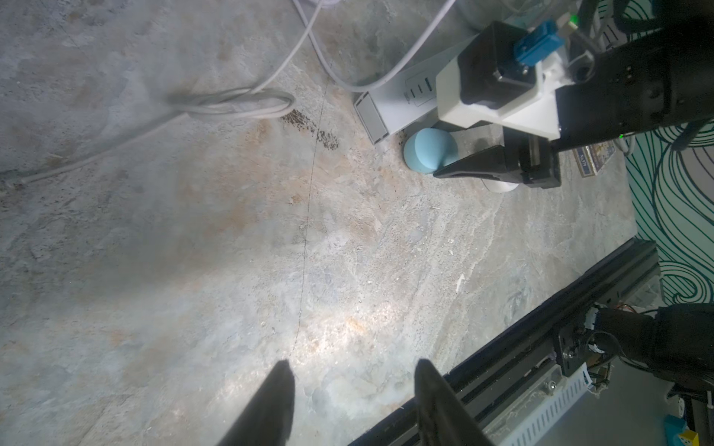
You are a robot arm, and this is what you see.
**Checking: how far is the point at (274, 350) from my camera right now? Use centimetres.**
Roughly 21.1 cm

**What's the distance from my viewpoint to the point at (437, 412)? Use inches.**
Roughly 2.8 in

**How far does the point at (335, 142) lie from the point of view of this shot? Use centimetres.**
Roughly 24.0 cm

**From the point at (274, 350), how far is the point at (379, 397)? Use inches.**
Roughly 4.7 in

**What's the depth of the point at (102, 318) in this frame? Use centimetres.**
Roughly 16.7 cm

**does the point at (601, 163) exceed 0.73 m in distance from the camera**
No

